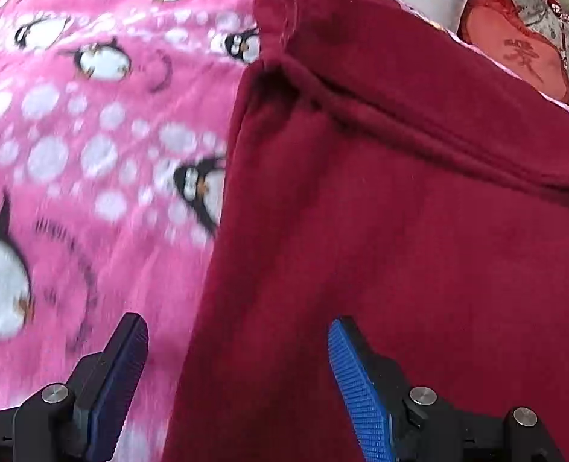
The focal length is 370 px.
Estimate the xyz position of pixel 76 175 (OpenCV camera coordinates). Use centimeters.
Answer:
(-8.7, -2.4, 13.9)

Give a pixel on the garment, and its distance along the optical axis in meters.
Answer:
[411,263], 0.171 meters

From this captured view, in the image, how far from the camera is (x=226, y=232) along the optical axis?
5.78 inches

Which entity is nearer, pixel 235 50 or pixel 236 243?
pixel 236 243

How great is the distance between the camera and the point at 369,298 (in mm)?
152

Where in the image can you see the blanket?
(0, 202)

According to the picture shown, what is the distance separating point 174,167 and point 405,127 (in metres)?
0.146

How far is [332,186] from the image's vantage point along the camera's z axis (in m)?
0.182

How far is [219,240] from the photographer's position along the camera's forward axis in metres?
0.146

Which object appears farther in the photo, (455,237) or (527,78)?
(527,78)

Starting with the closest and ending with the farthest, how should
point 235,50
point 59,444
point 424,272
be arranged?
point 59,444 < point 424,272 < point 235,50

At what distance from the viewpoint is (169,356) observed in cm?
12.1

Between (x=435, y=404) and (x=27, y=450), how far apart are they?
0.284 feet

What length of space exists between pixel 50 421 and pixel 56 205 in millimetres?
97

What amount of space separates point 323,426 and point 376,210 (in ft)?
0.350

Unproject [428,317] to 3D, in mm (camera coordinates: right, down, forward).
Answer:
(65, 38, 155)

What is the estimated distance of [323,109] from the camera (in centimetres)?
21.2

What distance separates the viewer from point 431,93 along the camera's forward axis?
24.0 centimetres

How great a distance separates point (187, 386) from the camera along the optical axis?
0.113 m
